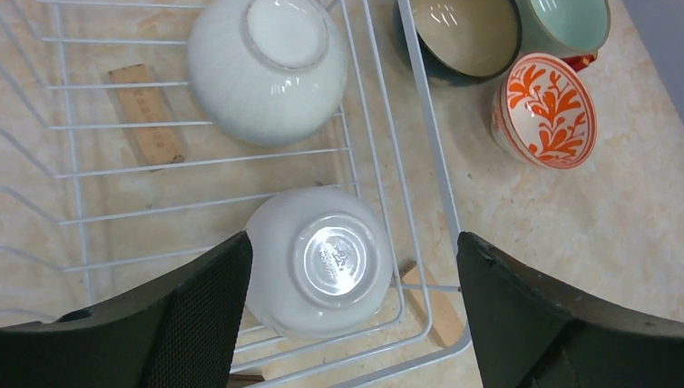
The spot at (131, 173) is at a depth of 0.29 metres.
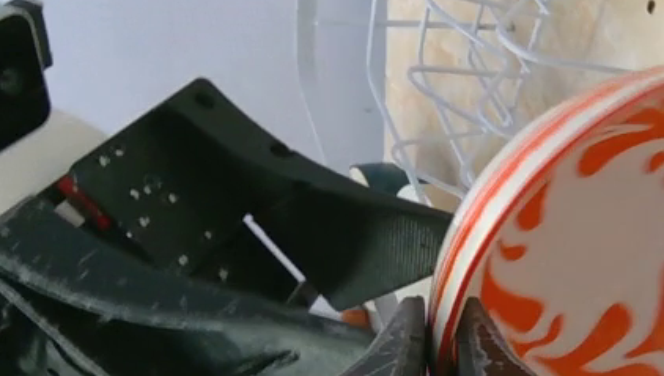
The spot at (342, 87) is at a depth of 0.67 metres.
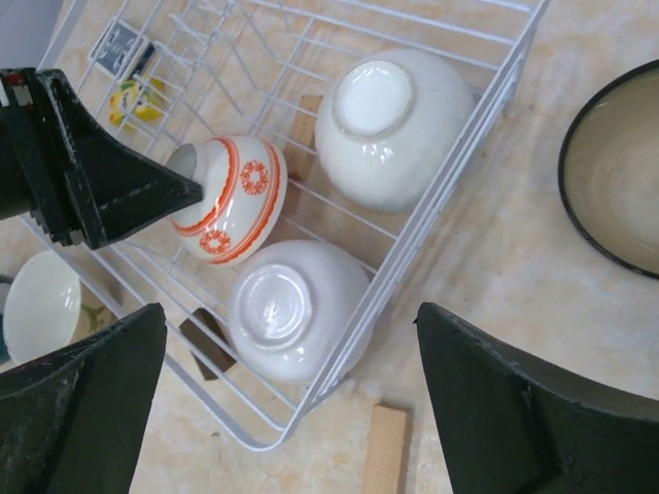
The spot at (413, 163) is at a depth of 0.29 metres.
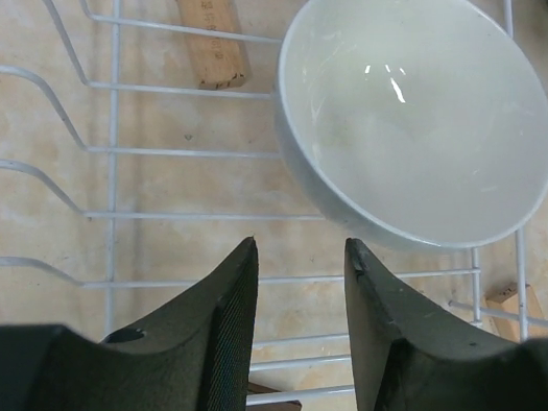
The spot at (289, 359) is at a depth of 0.24 metres.
